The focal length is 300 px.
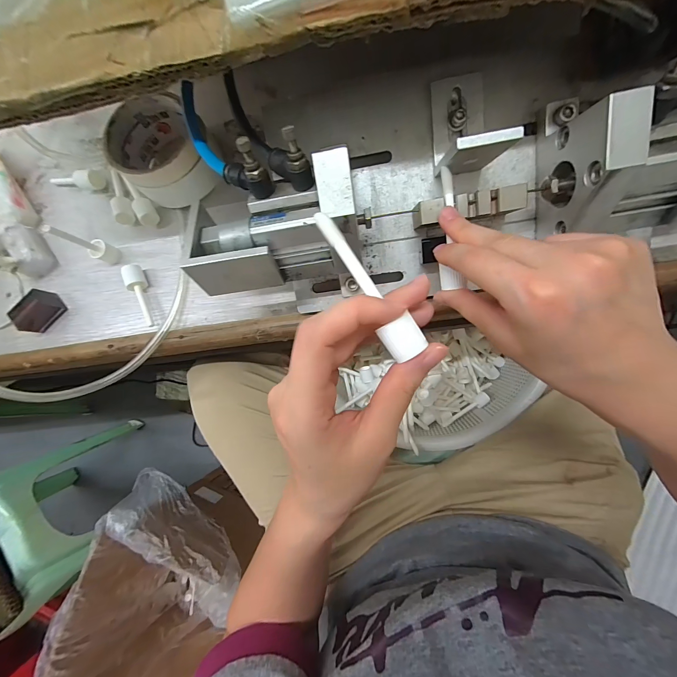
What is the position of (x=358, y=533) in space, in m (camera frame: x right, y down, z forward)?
(0.023, 0.225, 0.343)

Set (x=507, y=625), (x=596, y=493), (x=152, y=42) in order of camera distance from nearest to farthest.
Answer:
1. (x=152, y=42)
2. (x=507, y=625)
3. (x=596, y=493)

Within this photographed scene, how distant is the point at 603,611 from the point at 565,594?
0.018 m

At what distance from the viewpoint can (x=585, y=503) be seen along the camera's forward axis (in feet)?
1.081

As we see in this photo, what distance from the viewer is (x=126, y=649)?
677 mm

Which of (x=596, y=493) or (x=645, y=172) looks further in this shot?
(x=596, y=493)

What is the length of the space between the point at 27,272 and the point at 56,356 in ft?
0.311

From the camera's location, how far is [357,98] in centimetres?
22.6

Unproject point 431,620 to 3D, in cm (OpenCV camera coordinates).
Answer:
(6.1, 18.6, 19.6)

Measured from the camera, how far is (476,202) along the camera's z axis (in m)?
0.201

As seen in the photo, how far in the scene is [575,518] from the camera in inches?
12.90

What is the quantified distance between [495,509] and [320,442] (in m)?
0.317

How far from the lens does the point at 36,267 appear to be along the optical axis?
30.4cm

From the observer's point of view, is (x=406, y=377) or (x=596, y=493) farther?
(x=596, y=493)

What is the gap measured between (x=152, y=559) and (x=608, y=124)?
2.566 feet

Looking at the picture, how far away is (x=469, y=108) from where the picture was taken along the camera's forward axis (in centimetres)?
21.0

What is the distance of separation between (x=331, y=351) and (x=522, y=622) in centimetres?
20.5

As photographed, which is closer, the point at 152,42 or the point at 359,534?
the point at 152,42

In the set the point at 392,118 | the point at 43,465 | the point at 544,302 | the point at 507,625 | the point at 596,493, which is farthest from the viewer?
the point at 43,465

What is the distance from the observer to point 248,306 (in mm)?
288

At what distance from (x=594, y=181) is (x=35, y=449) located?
157.6 centimetres

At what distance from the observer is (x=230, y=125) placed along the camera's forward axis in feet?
0.997

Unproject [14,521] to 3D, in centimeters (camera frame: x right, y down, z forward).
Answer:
(-69.1, 38.9, 63.3)
